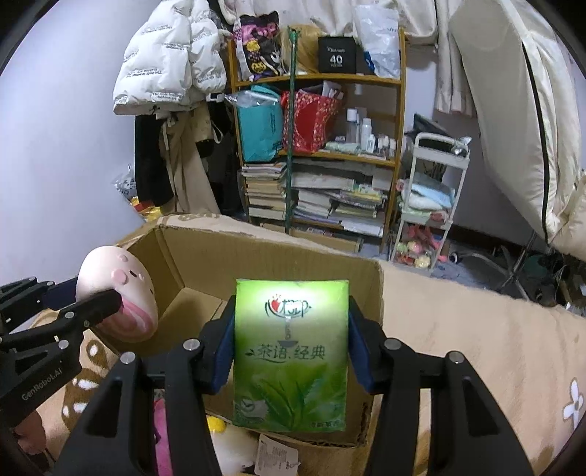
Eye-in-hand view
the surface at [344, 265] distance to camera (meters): 0.190
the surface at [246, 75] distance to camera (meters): 0.727
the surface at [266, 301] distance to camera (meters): 0.094
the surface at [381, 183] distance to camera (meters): 0.884
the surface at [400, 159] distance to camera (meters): 0.754
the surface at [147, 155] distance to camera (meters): 0.797
